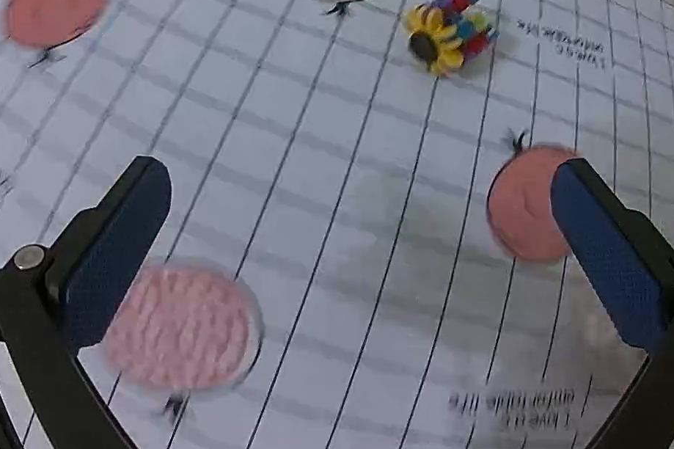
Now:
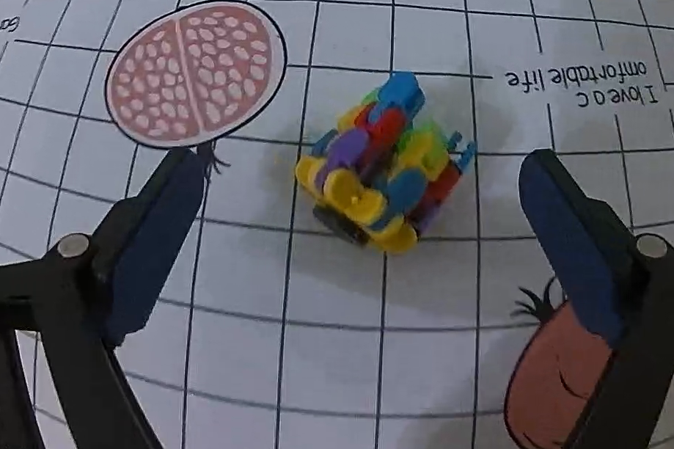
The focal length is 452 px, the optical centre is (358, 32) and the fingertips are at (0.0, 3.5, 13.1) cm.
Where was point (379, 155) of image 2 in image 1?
[456, 9]
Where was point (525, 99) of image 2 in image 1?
[526, 36]
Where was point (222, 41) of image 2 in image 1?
out of view
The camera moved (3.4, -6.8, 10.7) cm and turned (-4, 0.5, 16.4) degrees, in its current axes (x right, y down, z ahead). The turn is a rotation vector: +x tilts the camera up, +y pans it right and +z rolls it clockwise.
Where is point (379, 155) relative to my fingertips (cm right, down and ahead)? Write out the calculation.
Match in image 1: (456, 9)
Lens distortion: small
With the camera's turn undone = (456, 9) rotated by (4, -0.5, -16.4) degrees = (438, -49)
Parallax in y = -49 - 155 = -204 px
Pixels from centre = -49 - 32 = -81 px
Depth = (focal length · move down - pixels from centre · move ahead) / parallax = (452 · (-6.8) - (-81) · 10.7) / (-204) = (-3073.6 - (-866.7)) / (-204) = -2206.9 / (-204) = 10.8 cm
Right of the camera = (x - centre x) · depth / focal length = (379 - 358) · 10.8 / 452 = 0.5 cm
Down from the camera = (y - centre y) · depth / focal length = (155 - 32) · 10.8 / 452 = 2.9 cm
From the fingertips = (right, down, depth) - fingertips = (0.5, 2.9, 10.8) - (0.0, 3.5, 13.1) = (0.5, -0.6, -2.3) cm
If I closed now, would that point be between the fingertips? maybe
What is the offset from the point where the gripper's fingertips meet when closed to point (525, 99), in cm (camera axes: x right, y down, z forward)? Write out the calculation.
Match in image 1: (526, 36)
Lens distortion: small
With the camera's turn undone = (526, 36) rotated by (4, -0.5, -16.4) degrees = (512, -42)
Parallax in y = -42 - 99 = -141 px
Pixels from centre = -42 - 32 = -74 px
Depth = (focal length · move down - pixels from centre · move ahead) / parallax = (452 · (-6.8) - (-74) · 10.7) / (-141) = (-3073.6 - (-791.8)) / (-141) = -2281.8 / (-141) = 16.2 cm
Right of the camera ≈ 6.3 cm
Down from the camera ≈ 2.5 cm
From the fingertips = (right, down, depth) - fingertips = (6.3, 2.5, 16.2) - (0.0, 3.5, 13.1) = (6.3, -1.0, 3.1) cm
If I closed now, would that point be between the fingertips? no
